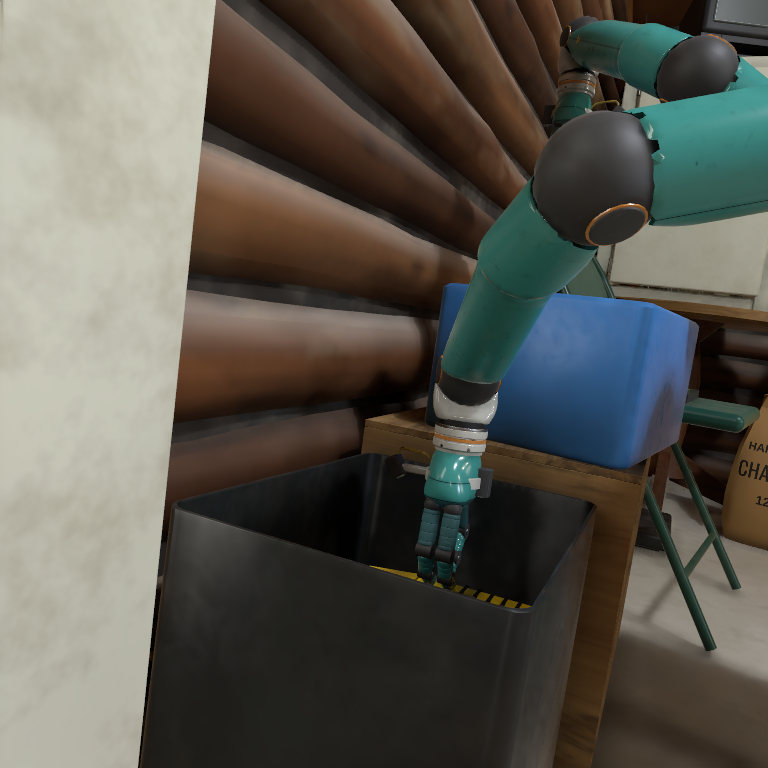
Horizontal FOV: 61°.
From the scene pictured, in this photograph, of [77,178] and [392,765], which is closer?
[77,178]

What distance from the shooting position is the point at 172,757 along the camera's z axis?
0.53 m

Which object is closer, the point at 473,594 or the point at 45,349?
the point at 45,349

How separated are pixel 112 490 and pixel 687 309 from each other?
78.98 inches

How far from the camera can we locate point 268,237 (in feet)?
2.27

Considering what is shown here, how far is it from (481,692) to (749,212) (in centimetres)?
38.3

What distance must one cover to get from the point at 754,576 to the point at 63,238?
73.62 inches

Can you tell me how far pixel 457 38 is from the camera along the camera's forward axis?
3.526 ft

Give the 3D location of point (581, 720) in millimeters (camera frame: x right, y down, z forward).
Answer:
(241, 411, 803)

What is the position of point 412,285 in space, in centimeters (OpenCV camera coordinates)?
(4.7, -16.2, 108.2)

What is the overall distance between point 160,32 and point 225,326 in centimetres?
31.0

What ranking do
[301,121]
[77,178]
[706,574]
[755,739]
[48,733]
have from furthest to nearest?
[706,574], [755,739], [301,121], [48,733], [77,178]

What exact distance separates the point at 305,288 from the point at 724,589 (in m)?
1.34

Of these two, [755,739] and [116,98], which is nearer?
[116,98]

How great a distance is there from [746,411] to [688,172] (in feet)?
3.53

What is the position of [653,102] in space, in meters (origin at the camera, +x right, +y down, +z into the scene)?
(0.922, -0.963, 2.248)

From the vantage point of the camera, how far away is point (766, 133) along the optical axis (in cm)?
43.6

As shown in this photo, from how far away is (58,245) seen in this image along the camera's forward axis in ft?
1.15

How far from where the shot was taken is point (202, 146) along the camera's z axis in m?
0.61

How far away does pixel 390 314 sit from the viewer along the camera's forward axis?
1096 mm

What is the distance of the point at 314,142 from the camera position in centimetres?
75.1

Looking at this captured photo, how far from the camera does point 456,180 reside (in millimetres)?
1277

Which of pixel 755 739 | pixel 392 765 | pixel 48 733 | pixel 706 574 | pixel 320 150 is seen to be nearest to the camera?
pixel 48 733
